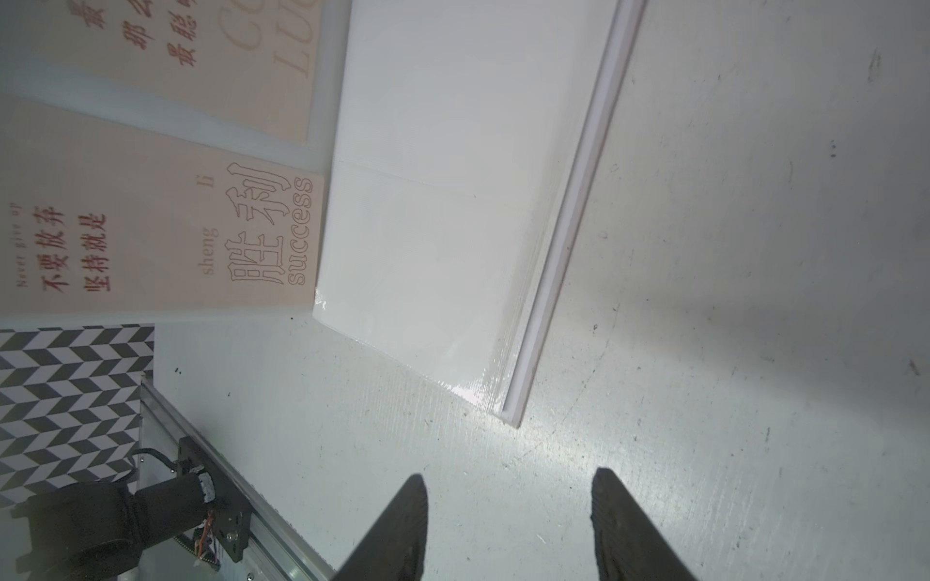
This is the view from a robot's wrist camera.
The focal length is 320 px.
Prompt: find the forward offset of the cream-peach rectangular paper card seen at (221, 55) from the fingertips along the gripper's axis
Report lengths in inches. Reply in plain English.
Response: Along where the gripper points, the separation between its tips and the cream-peach rectangular paper card seen at (221, 55) is 7.1 inches.

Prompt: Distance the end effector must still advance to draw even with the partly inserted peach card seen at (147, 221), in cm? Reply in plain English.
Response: The partly inserted peach card seen at (147, 221) lies ahead of the gripper tips, along the gripper axis, by 13.5 centimeters.

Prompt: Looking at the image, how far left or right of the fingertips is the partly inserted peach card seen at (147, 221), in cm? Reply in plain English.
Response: The lateral move that lines the hand up with the partly inserted peach card seen at (147, 221) is 20.8 centimeters left.

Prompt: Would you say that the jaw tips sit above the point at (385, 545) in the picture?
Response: Yep.

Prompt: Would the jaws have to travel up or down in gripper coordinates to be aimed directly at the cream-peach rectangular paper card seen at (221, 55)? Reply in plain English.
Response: To aim directly at the cream-peach rectangular paper card seen at (221, 55), the end effector must shift, in its own frame, up.

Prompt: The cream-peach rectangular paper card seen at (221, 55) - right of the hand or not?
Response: Nope

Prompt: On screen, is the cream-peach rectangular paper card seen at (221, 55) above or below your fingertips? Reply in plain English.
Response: The cream-peach rectangular paper card seen at (221, 55) appears above the fingertips in the image.

